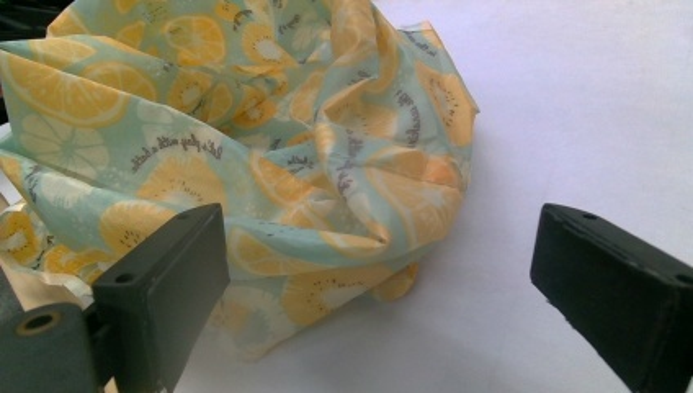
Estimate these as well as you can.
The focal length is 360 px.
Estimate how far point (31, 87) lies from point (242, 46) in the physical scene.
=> 5.6 inches
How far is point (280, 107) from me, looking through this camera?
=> Depth: 12.4 inches.
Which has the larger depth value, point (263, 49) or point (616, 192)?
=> That's point (263, 49).
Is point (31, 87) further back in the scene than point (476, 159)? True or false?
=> False
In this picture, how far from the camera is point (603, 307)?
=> It's 2.9 inches away.
